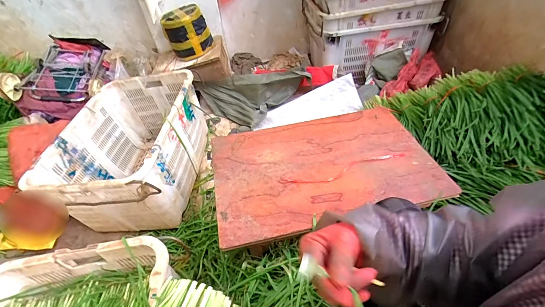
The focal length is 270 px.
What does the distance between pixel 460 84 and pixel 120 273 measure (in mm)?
1411

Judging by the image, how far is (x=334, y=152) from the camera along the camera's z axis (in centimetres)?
79.2

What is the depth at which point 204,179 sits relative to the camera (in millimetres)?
1245

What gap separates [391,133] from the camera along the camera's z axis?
82.1cm

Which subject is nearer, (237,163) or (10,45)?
(237,163)

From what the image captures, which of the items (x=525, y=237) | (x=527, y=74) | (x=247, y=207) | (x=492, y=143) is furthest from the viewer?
(x=527, y=74)

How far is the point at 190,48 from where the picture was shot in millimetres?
1561

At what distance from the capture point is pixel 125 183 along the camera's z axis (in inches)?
32.75

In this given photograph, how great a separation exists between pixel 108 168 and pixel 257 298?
1.05m

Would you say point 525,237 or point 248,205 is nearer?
point 525,237

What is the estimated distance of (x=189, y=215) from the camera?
44.46 inches

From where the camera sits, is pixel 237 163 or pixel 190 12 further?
pixel 190 12

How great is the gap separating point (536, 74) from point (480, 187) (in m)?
0.56

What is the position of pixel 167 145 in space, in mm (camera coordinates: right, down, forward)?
(-391, -31, 1021)

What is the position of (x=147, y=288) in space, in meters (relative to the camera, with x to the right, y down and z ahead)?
(-0.263, 0.283, 0.576)

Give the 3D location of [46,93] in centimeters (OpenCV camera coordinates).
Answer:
(-121.5, -31.9, 147.3)

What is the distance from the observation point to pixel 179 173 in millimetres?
1093

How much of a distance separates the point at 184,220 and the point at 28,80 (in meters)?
1.23

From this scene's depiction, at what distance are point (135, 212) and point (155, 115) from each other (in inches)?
28.38

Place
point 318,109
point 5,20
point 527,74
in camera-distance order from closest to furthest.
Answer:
1. point 527,74
2. point 318,109
3. point 5,20

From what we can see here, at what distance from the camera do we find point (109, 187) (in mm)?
847

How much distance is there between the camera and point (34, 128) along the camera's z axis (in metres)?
1.41

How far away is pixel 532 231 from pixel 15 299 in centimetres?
105.1
